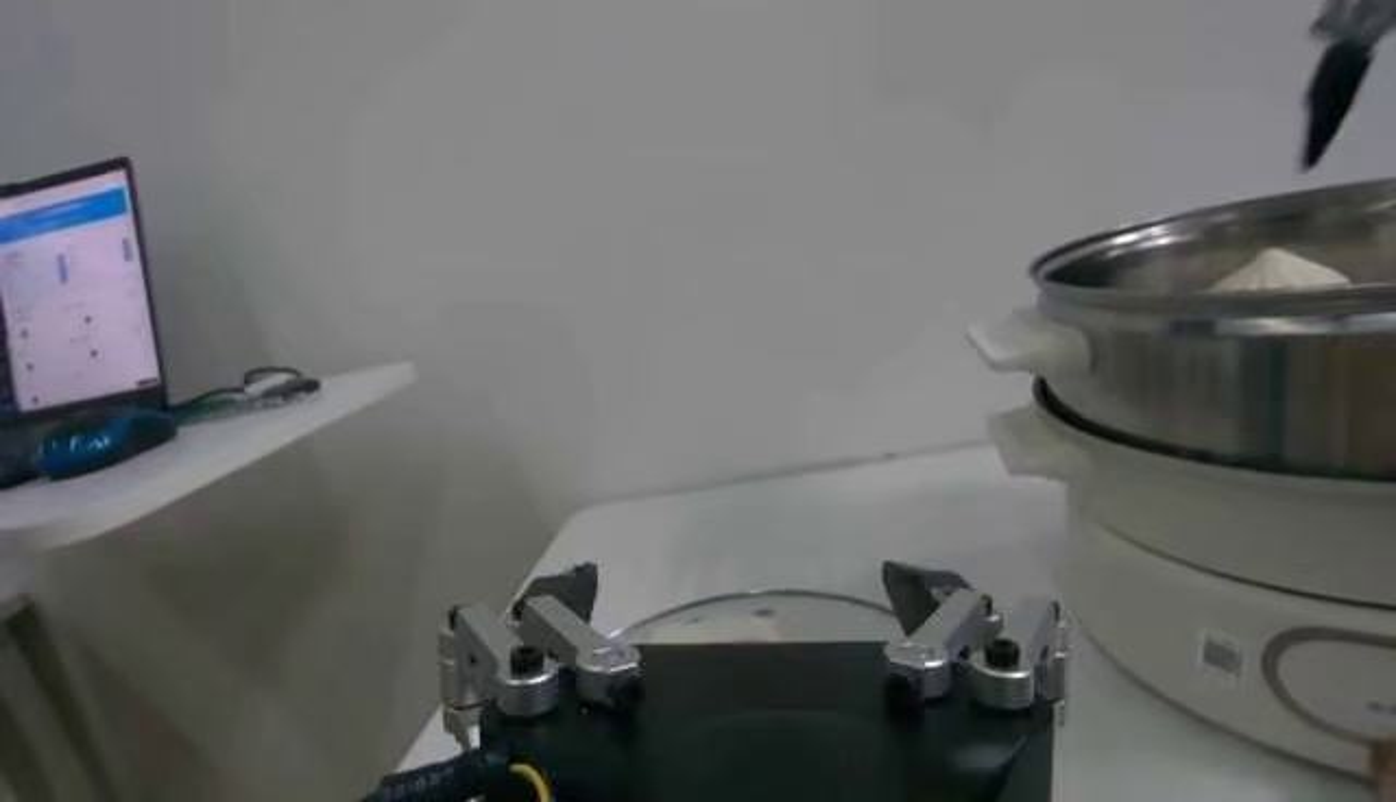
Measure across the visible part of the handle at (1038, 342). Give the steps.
Real size: about 6.4 cm
Edges: (969, 333), (1086, 349)
Apparent size = sqrt((1086 - 969)^2 + (349 - 333)^2) = 118 px
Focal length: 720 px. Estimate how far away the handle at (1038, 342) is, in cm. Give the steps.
Depth = focal length * real size / apparent size = 720 * 6.4 / 118 = 39.1 cm
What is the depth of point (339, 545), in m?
0.858
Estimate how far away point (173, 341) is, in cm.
81.3
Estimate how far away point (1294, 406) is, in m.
0.268
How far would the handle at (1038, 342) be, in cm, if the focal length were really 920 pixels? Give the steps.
Depth = focal length * real size / apparent size = 920 * 6.4 / 118 = 49.9 cm
